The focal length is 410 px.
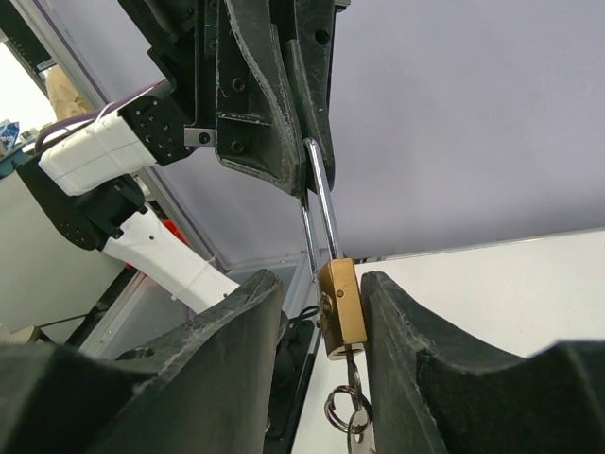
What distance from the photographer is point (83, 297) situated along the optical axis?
244.7 centimetres

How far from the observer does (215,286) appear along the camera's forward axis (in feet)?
1.789

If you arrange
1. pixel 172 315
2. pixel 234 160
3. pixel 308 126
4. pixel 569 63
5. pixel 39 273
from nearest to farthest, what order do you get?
1. pixel 308 126
2. pixel 234 160
3. pixel 569 63
4. pixel 172 315
5. pixel 39 273

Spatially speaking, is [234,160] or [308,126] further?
[234,160]

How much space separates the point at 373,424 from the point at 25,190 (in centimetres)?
264.0

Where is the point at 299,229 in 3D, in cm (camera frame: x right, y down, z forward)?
(-0.5, 0.5, 83.6)

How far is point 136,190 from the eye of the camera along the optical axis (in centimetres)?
52.7

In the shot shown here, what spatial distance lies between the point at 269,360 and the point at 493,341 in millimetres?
511

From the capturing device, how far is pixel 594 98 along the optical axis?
21.09 inches

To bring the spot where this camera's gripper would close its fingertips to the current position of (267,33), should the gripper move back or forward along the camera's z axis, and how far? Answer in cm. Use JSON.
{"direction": "forward", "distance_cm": 2.7}

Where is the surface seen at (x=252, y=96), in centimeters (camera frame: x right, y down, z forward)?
(-2.4, -6.3, 19.7)

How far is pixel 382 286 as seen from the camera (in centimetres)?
11.7

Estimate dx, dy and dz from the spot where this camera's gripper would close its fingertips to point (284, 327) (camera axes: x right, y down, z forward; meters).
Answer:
(-0.032, 0.126, 0.436)

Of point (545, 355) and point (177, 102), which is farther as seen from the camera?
point (177, 102)

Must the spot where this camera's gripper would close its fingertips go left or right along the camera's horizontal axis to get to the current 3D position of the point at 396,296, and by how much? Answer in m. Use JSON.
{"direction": "right", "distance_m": 0.018}

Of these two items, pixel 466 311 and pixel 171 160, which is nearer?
pixel 171 160

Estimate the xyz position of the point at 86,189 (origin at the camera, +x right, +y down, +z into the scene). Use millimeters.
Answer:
(-234, -41, 455)

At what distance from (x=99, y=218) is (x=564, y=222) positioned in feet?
2.316

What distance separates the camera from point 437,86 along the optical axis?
0.582 metres

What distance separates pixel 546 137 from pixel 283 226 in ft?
1.636

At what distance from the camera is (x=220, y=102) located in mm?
201

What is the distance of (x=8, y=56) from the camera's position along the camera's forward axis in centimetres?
262.4

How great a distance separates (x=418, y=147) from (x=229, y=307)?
0.606 metres

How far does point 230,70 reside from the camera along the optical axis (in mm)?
197

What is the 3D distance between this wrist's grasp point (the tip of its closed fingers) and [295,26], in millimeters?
113

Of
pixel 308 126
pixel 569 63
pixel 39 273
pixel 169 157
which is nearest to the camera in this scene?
pixel 308 126

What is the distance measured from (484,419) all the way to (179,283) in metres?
0.509
